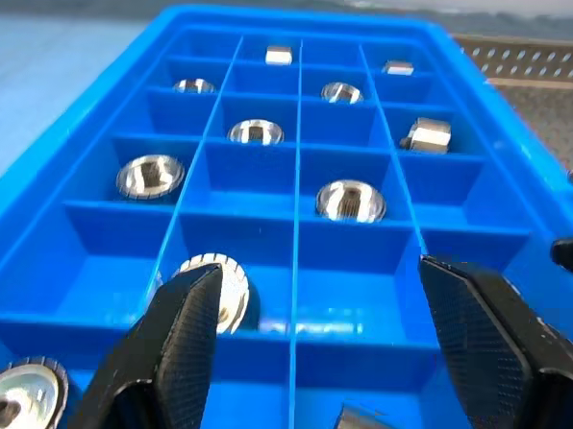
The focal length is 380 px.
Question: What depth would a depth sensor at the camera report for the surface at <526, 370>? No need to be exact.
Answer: 0.06m

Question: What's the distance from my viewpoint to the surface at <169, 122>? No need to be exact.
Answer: 0.25m

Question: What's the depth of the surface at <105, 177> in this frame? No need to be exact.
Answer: 0.20m

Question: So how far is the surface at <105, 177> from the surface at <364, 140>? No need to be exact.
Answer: 0.16m

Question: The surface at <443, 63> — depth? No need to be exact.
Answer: 0.27m

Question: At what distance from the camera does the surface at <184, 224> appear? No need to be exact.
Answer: 0.17m

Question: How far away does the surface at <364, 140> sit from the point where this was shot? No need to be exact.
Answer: 0.26m

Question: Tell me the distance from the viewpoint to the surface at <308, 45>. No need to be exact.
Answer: 0.31m

